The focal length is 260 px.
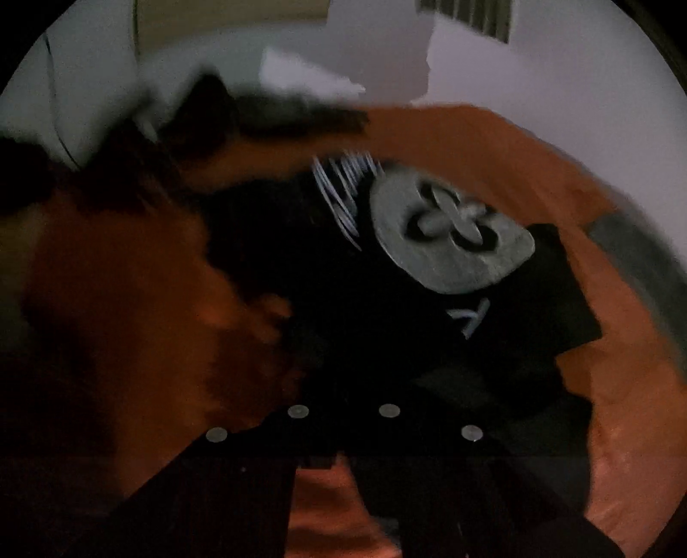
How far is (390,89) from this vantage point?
783mm

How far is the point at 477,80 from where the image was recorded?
2.588 feet
